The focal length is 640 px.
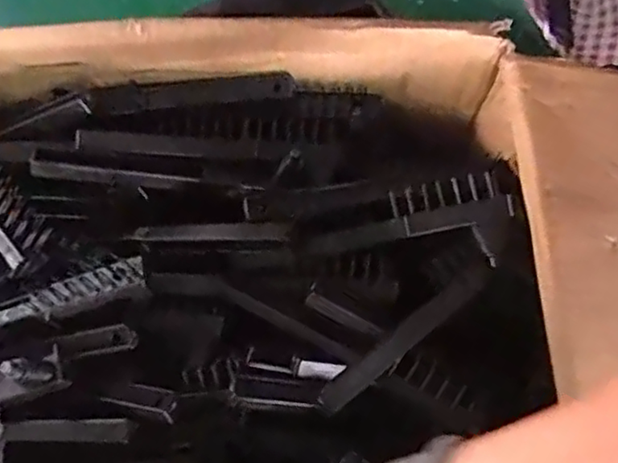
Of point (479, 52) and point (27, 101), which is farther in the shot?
point (27, 101)

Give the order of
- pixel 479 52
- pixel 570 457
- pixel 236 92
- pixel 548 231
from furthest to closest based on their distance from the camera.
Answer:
pixel 236 92, pixel 479 52, pixel 548 231, pixel 570 457

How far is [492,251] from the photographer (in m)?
0.391

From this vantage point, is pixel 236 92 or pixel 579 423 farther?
pixel 236 92

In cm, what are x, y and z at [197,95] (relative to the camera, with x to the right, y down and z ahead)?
(-8.1, -9.9, 46.5)

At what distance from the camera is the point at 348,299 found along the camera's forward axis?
0.390 m

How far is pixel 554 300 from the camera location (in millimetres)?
341

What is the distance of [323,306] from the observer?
39.4 cm

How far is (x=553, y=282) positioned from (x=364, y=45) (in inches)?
7.31

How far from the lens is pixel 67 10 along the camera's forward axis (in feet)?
2.453

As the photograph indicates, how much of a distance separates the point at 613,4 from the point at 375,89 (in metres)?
0.161

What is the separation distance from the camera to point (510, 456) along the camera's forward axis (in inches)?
9.11

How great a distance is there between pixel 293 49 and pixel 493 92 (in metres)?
0.134

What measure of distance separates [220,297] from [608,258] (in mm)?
241

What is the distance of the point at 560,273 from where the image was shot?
1.133ft

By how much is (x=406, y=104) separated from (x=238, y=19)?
0.462 feet

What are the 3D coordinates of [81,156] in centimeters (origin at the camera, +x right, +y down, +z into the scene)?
(-14.7, -4.9, 41.6)

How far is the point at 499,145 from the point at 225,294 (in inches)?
8.36

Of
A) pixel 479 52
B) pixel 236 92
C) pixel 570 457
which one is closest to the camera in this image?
pixel 570 457

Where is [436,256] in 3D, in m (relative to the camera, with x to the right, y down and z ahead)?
(0.078, 0.015, 0.391)

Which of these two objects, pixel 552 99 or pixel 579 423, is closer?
pixel 579 423

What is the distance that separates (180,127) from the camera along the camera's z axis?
1.518ft

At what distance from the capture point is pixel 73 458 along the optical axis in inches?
15.51
